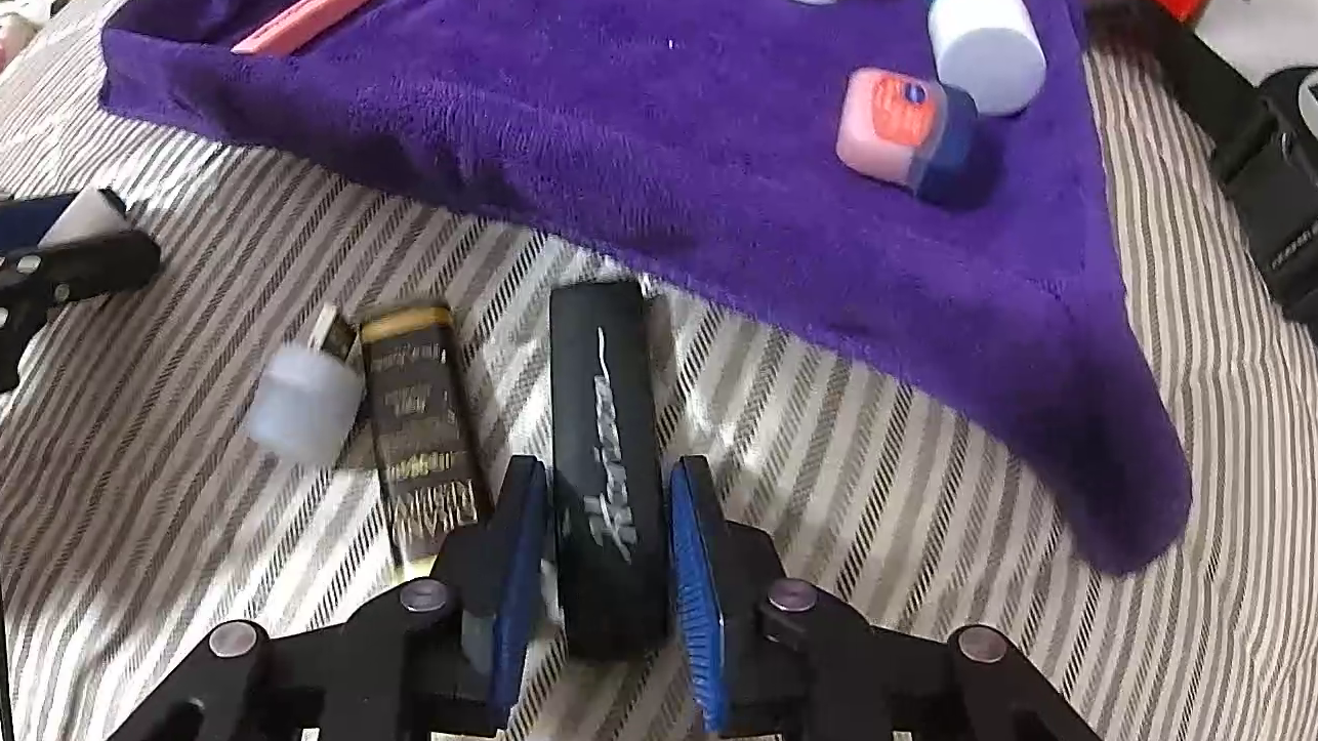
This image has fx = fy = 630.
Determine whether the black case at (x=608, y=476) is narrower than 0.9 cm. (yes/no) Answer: no
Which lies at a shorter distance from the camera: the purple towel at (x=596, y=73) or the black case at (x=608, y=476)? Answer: the black case
